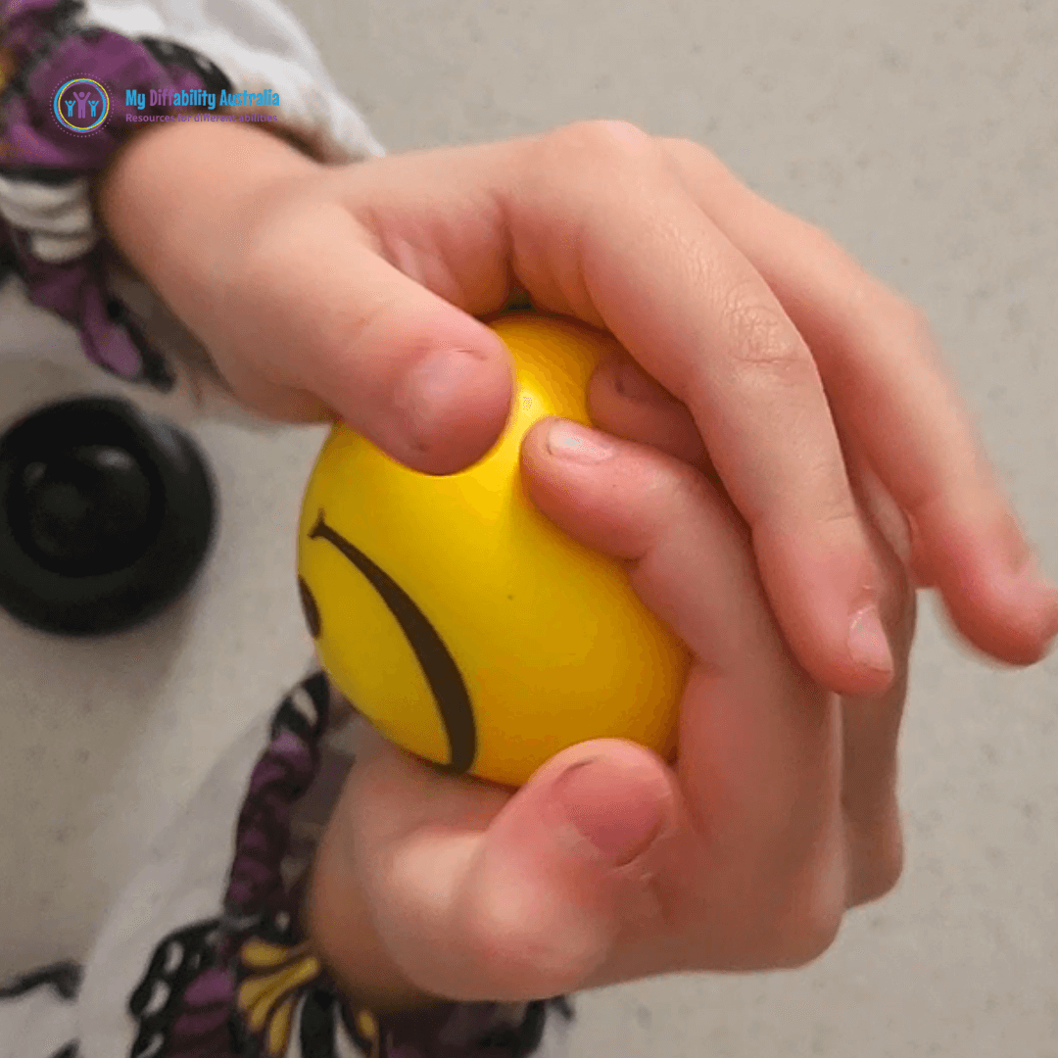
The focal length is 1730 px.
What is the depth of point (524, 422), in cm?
25.0
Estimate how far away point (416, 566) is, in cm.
24.8
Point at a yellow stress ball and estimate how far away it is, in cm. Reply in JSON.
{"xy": [483, 595], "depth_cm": 24.5}
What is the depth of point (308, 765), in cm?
33.6
